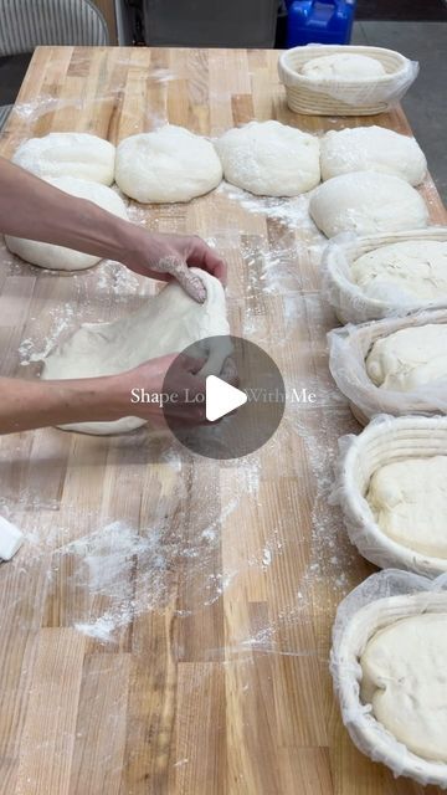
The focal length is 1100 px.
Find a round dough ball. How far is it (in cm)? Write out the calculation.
Position in the image: (62, 252)
Endpoints: (35, 263), (107, 188)
Apparent size = √((107 − 35)² + (263 − 188)²) = 104 px
Real size ≈ 17.2 cm
Depth = focal length × real size / apparent size = 1100 × 17.2 / 104 = 181.9 cm
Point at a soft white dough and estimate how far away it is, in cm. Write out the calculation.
Position in the image: (144, 343)
Endpoints: (42, 378), (224, 303)
Apparent size = √((224 − 42)² + (378 − 303)²) = 197 px
Real size ≈ 29.3 cm
Depth = focal length × real size / apparent size = 1100 × 29.3 / 197 = 163.6 cm
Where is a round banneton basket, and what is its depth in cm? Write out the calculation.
Position in the image: (344, 88)
Endpoints: (282, 82), (415, 78)
Apparent size = √((415 − 282)² + (82 − 78)²) = 133 px
Real size ≈ 25.2 cm
Depth = focal length × real size / apparent size = 1100 × 25.2 / 133 = 208.4 cm
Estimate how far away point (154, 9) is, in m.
2.72
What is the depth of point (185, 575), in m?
1.43
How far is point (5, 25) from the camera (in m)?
2.27
